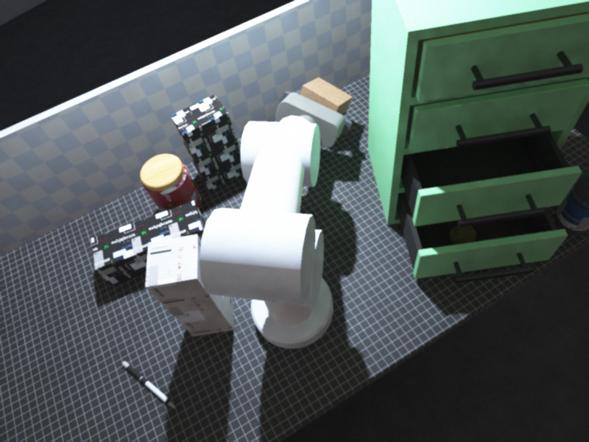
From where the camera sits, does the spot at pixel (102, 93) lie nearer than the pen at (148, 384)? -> No
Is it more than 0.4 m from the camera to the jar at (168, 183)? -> Yes
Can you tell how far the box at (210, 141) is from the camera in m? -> 0.836 m
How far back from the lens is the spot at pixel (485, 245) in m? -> 0.685 m
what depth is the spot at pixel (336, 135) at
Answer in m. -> 0.834 m
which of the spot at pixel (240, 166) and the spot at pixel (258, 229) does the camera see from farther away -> The spot at pixel (240, 166)
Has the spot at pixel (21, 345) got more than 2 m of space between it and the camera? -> No
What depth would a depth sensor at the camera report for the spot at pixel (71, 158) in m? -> 1.014 m
